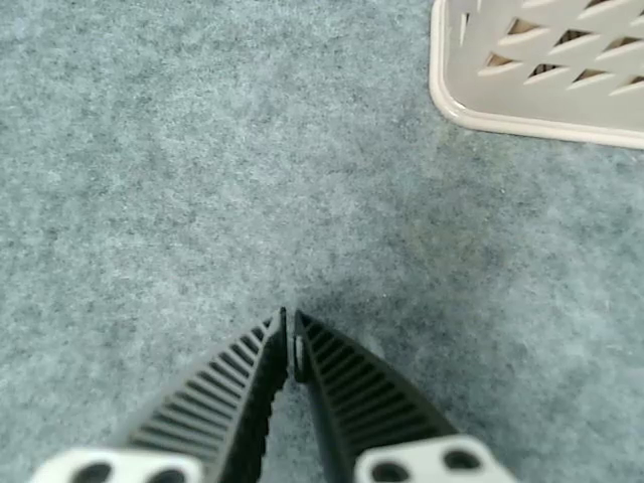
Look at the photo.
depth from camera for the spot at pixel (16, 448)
14.0 centimeters
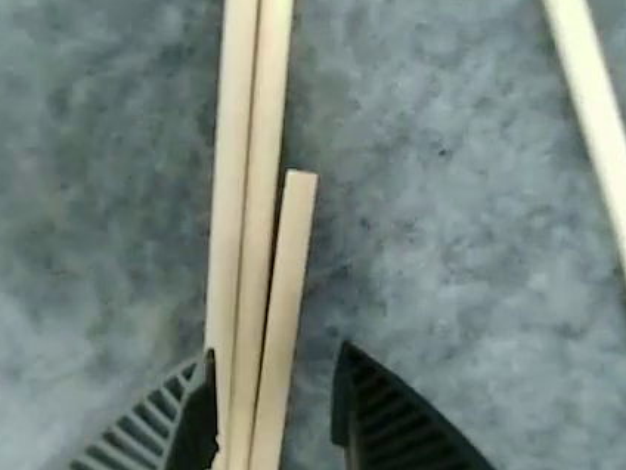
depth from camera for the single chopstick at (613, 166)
12.7 centimeters
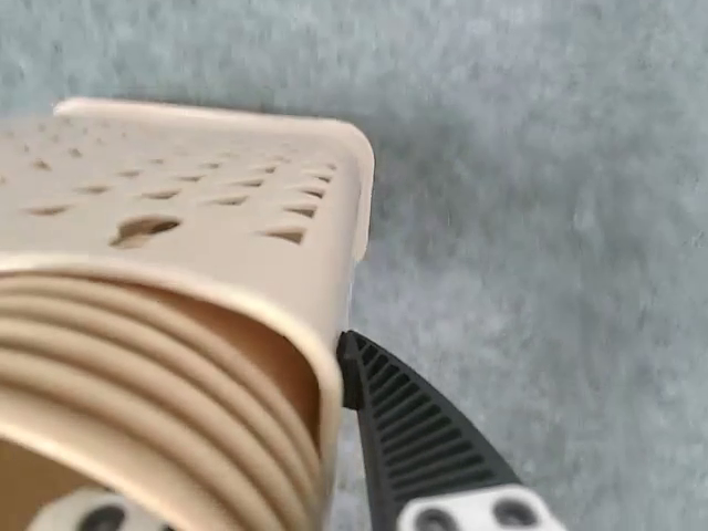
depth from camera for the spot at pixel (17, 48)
24.7 centimeters
